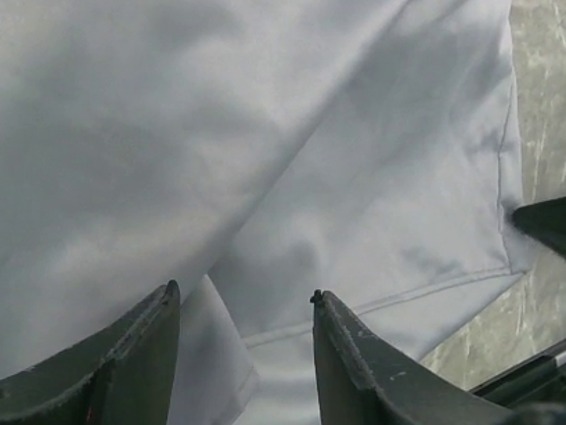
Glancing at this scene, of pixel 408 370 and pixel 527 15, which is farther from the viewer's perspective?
pixel 527 15

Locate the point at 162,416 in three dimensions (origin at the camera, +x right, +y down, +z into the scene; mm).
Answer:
(-29, 50, 129)

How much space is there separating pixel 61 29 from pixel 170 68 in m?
0.04

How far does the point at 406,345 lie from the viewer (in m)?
0.35

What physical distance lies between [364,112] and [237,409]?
0.16 m

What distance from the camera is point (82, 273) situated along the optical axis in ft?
0.60

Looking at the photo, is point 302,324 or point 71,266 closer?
point 71,266

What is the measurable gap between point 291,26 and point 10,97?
9.7 cm

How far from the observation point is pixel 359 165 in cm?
32.3

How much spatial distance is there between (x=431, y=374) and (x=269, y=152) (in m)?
0.12

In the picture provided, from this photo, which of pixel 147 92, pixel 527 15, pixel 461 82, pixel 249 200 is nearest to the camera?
pixel 147 92

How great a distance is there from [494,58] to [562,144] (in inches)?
7.45

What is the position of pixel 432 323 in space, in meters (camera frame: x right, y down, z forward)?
(0.101, 0.075, 0.366)

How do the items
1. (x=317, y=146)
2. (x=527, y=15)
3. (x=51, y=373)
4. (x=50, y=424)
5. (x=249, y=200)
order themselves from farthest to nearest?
(x=527, y=15), (x=317, y=146), (x=249, y=200), (x=51, y=373), (x=50, y=424)

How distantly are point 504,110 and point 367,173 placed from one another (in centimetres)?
14.2

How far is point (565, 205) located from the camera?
0.39 metres

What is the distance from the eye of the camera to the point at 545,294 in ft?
1.52

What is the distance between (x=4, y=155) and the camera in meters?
0.16

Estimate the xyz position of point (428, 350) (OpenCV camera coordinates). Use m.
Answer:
(0.098, 0.093, 0.363)

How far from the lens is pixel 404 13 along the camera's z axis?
9.53 inches

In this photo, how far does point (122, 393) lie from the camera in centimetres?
9.4

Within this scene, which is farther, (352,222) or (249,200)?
(352,222)

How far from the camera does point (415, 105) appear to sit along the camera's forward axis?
0.31m
